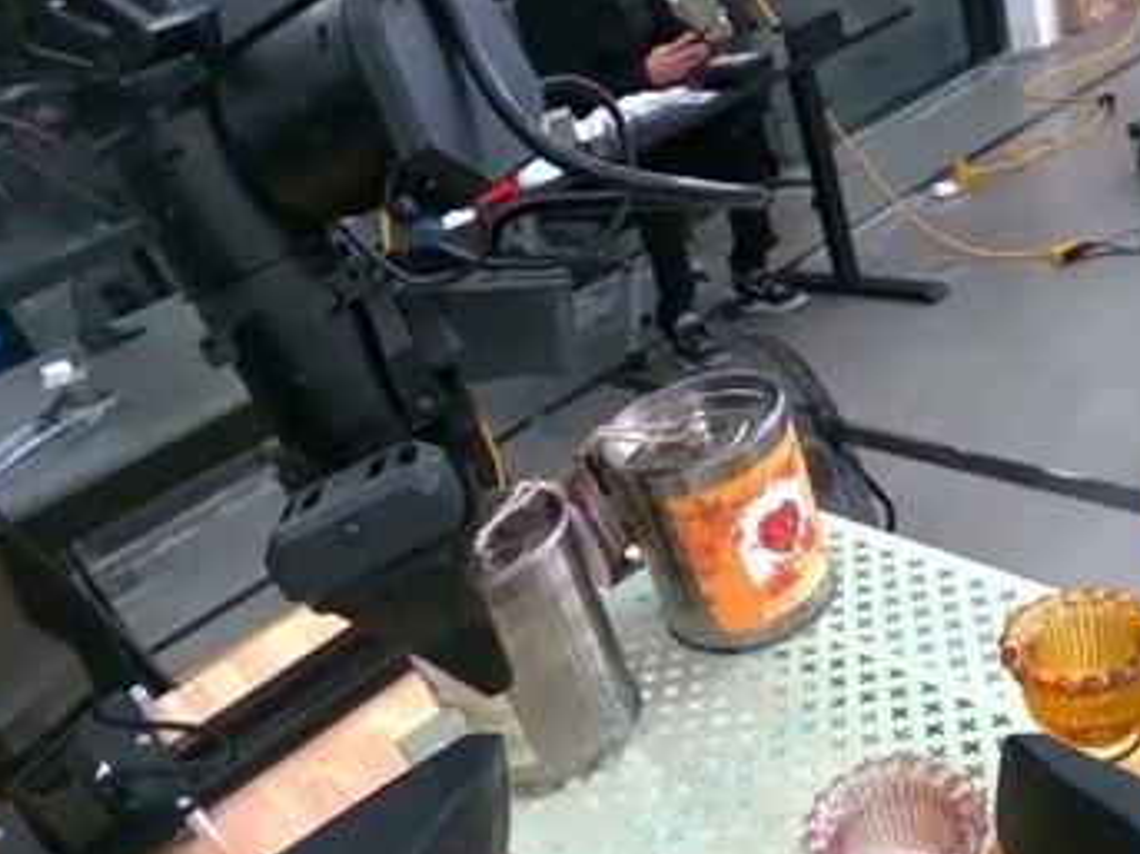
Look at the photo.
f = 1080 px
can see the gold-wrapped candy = No
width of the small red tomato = Small red tomato not found
required jaw opening for the orange label = 2 in
